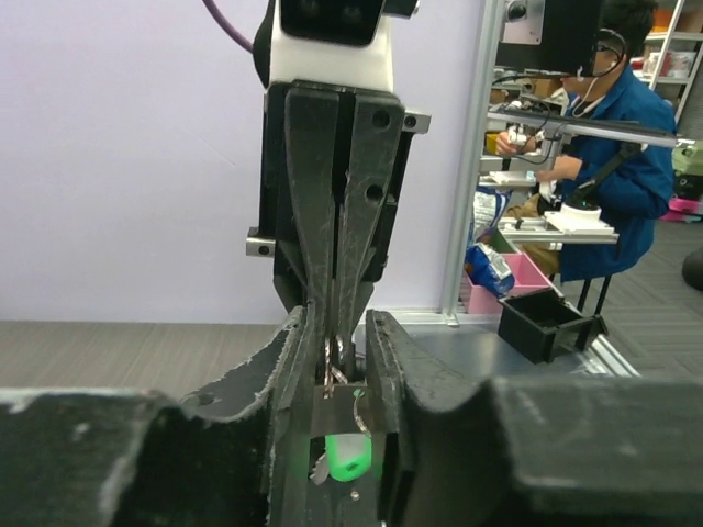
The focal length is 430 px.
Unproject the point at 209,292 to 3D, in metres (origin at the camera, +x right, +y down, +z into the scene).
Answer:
(-0.287, 0.053, 0.863)

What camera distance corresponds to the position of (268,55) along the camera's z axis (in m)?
0.246

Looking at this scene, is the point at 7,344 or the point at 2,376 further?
the point at 7,344

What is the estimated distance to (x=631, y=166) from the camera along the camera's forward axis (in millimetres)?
1208

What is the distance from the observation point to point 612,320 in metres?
2.328

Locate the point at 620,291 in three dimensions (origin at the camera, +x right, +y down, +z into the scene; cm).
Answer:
(164.0, 15.7, 261.9)

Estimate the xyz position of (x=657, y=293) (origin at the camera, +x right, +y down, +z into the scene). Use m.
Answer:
(1.865, 0.170, 2.607)

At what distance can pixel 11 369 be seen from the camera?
0.722m

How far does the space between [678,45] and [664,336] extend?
264.0 centimetres

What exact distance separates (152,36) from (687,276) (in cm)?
324.9

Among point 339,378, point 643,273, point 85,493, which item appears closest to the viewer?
point 85,493

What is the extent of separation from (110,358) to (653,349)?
2338 mm

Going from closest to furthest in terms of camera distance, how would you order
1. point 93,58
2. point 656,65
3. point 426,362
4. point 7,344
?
point 426,362 < point 93,58 < point 7,344 < point 656,65

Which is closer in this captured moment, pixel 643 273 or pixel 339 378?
pixel 339 378

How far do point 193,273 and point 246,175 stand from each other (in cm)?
22.9

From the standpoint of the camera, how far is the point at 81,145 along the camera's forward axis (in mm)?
734

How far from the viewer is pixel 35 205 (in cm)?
77.5

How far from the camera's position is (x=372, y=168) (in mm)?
185

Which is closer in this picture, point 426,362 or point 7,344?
point 426,362

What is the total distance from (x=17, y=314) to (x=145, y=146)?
0.462 m

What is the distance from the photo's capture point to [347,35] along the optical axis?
0.621ft

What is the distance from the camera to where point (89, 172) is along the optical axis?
75.4 cm

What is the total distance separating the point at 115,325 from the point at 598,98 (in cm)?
135.8
